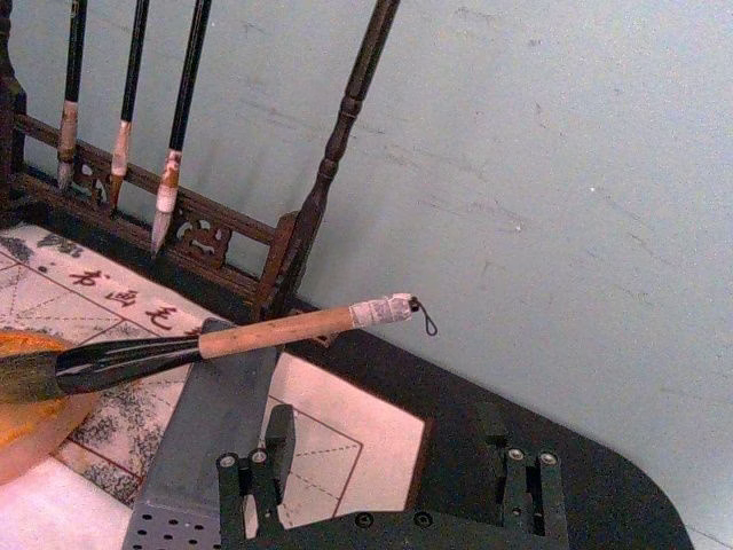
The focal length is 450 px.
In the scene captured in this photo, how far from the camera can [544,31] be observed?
0.33m

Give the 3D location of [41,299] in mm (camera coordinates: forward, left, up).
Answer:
(330, 238, -18)

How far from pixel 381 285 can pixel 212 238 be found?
0.17 meters

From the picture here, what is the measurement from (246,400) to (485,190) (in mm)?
259

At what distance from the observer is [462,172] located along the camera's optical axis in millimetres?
381

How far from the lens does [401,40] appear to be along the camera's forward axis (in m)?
0.36

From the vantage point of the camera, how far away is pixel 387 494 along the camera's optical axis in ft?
0.95

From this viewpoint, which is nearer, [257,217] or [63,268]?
[63,268]

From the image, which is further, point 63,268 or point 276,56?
point 276,56

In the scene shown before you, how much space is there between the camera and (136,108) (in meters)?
0.45

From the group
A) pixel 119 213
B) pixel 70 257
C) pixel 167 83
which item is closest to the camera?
pixel 119 213

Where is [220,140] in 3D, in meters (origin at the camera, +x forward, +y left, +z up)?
(0.433, 0.138, 0.130)

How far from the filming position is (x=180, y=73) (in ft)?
1.38

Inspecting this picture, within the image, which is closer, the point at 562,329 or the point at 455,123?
the point at 455,123

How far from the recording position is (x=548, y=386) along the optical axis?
0.43 m

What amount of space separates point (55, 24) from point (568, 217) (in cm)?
51.7

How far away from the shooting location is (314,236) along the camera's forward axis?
0.32 meters

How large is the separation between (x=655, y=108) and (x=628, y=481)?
12.11 inches

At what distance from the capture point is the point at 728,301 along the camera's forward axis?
0.36m

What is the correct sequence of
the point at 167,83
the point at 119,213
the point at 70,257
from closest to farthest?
the point at 119,213, the point at 70,257, the point at 167,83

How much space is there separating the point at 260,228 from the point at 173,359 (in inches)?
4.52

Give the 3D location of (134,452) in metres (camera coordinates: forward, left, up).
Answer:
(0.252, 0.129, -0.100)

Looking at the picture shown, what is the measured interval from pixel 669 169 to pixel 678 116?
38 millimetres
